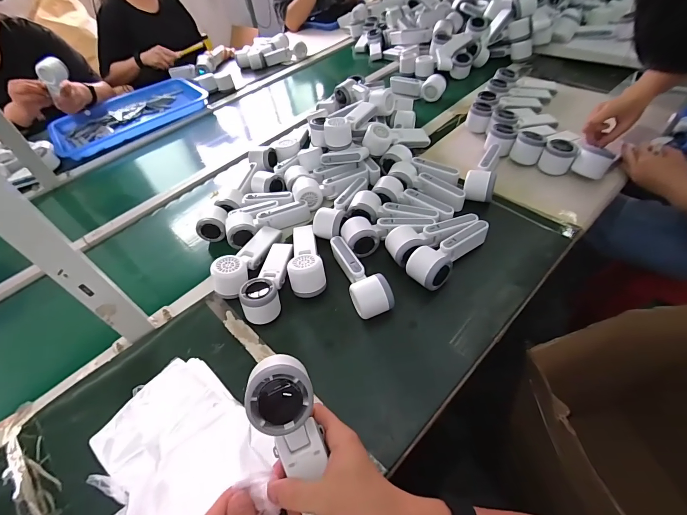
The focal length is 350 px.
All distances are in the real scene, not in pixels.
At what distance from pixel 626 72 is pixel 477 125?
45.5 centimetres

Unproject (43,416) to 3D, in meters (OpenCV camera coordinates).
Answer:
(-0.421, 0.223, 0.492)

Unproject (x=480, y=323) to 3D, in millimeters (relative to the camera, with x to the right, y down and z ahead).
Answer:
(206, 101, 529)

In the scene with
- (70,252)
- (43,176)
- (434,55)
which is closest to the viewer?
(70,252)

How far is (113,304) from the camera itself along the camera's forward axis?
0.507 m

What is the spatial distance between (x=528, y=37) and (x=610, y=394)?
1.007 meters

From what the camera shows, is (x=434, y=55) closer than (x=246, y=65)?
Yes

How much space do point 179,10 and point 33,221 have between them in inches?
62.85

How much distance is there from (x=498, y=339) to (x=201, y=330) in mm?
461

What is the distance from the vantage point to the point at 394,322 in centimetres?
54.4

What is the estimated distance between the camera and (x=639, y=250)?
852 mm

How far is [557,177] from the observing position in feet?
2.355

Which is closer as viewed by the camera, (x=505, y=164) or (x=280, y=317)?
(x=280, y=317)

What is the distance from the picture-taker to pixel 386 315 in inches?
21.79

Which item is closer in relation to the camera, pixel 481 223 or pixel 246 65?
pixel 481 223

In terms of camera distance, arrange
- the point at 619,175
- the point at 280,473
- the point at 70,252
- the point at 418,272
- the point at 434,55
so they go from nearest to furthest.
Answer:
the point at 280,473 < the point at 70,252 < the point at 418,272 < the point at 619,175 < the point at 434,55

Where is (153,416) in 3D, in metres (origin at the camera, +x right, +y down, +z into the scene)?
(-0.232, 0.195, 0.429)

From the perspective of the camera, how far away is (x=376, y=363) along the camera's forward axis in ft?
1.681

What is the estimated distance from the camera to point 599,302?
3.435 ft

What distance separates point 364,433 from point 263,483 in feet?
0.567

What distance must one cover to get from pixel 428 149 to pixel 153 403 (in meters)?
0.741

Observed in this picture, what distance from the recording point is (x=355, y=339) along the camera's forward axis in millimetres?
538

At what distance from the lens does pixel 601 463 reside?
3.457 feet
